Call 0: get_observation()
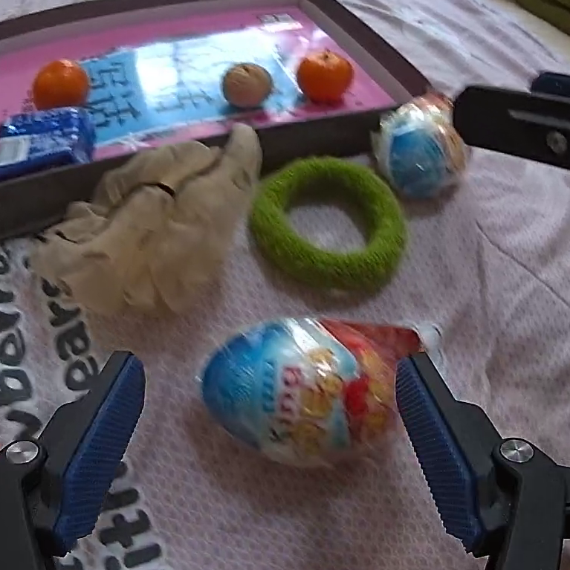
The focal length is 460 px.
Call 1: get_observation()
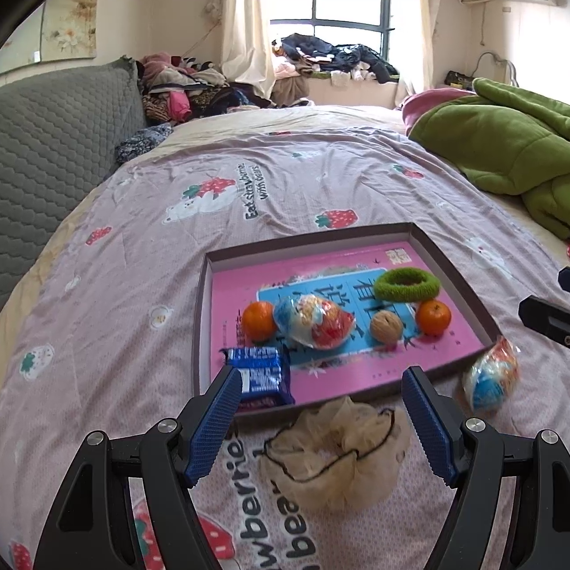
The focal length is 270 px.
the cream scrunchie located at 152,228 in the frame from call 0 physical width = 9.6 cm
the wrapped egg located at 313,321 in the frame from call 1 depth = 23.7 cm
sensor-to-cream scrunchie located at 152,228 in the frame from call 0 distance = 16.4 cm
